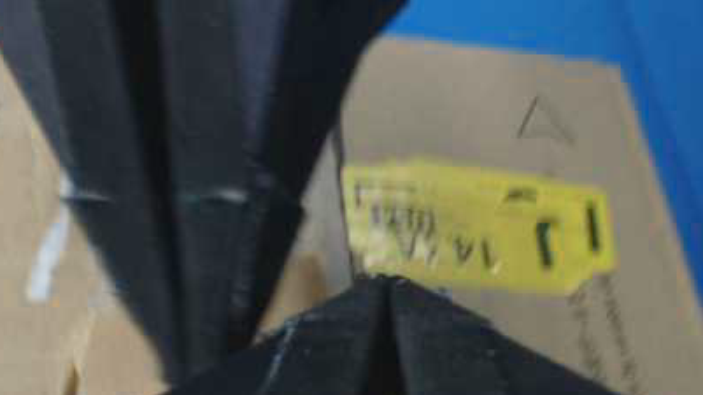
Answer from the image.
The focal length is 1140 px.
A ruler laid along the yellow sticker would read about 6.1 centimeters.
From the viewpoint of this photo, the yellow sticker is 25.0 centimeters away.
